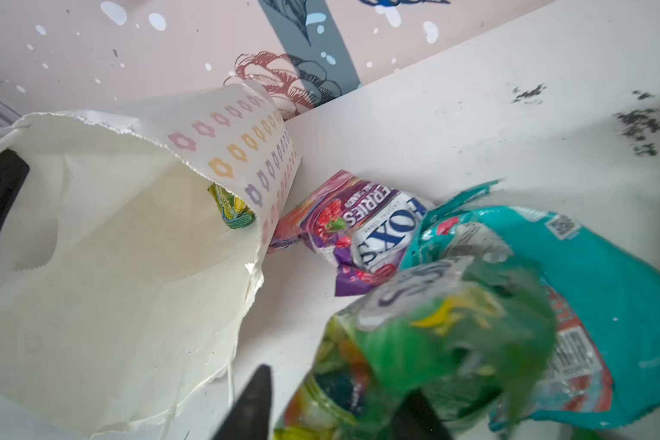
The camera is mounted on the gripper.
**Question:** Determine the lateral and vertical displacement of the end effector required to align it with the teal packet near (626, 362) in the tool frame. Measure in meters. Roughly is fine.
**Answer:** 0.13 m to the right and 0.03 m down

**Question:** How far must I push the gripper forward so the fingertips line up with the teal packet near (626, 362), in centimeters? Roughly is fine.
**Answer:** 3 cm

